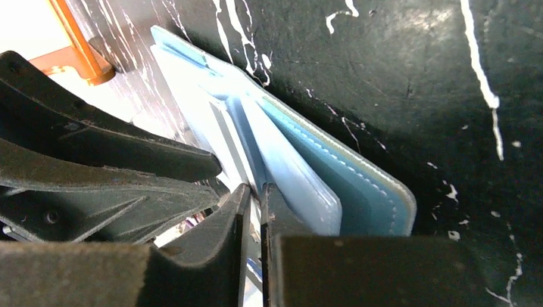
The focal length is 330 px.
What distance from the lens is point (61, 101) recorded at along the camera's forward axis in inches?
6.74

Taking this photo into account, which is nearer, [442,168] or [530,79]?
[530,79]

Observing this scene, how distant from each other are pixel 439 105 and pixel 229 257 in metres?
0.055

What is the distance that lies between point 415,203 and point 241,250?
52 millimetres

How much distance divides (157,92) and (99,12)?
11.1cm

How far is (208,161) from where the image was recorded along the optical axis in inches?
7.50

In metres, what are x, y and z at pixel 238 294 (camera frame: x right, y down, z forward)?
(-0.009, 0.040, 0.093)

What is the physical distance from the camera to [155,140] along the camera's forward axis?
18.3 cm

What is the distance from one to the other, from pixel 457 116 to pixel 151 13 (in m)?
0.172

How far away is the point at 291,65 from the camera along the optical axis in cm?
9.6

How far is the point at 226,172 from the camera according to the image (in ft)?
0.622

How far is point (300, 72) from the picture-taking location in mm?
94

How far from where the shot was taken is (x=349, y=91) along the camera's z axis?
0.266 feet

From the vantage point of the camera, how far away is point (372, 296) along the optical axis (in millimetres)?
30

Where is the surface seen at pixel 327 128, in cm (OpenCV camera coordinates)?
(1.7, -0.8, 9.7)

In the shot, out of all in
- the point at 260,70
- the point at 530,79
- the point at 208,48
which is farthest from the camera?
the point at 208,48

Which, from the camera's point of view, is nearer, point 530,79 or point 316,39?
point 530,79
